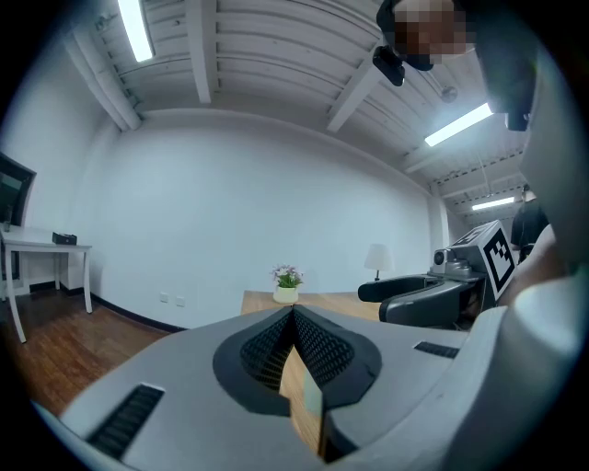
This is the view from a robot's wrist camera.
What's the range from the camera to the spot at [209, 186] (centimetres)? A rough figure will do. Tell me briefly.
The camera is separated from the spot at [209, 186] by 124 centimetres.
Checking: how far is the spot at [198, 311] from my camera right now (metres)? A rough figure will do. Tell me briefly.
The depth of the spot at [198, 311] is 1.10 metres.
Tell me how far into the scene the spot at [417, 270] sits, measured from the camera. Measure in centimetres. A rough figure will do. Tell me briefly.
The depth of the spot at [417, 270] is 196 centimetres.
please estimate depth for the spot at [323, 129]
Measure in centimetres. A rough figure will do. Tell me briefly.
Measured from the camera, the spot at [323, 129] is 150 centimetres away.
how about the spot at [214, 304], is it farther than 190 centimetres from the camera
No
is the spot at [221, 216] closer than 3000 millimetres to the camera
Yes
